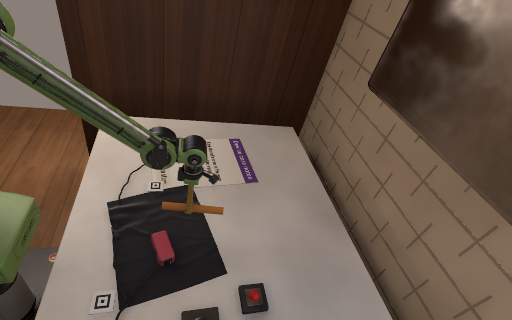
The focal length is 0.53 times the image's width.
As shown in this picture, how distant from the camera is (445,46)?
2.670 ft

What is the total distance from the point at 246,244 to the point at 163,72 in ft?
3.735

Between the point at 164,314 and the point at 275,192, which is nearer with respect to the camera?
the point at 164,314

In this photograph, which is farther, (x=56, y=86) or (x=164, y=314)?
(x=164, y=314)

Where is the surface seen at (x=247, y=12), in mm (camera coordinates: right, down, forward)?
(-47, -813, 1530)

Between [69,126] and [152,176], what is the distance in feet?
5.733

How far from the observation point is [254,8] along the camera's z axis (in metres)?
1.524

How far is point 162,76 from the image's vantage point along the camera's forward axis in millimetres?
1670

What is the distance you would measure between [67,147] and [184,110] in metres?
1.190

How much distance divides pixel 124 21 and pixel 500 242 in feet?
6.003

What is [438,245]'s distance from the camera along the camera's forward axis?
105.6 cm

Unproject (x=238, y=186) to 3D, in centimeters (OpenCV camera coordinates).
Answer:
(-8.5, 12.9, 135.1)

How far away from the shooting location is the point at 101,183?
118.8 centimetres

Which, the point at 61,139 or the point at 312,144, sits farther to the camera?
the point at 61,139

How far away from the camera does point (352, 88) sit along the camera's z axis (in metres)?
1.579

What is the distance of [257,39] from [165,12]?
52.1 cm

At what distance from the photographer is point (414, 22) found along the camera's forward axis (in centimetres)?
92.0

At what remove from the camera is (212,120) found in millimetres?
1953

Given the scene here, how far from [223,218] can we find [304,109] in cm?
118.0

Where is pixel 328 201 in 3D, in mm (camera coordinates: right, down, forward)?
(368, 211, 1409)

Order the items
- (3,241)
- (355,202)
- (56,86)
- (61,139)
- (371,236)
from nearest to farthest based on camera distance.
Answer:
(56,86) → (3,241) → (371,236) → (355,202) → (61,139)

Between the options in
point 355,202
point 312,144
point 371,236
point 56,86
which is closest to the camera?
point 56,86

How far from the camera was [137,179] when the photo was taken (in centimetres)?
124.7
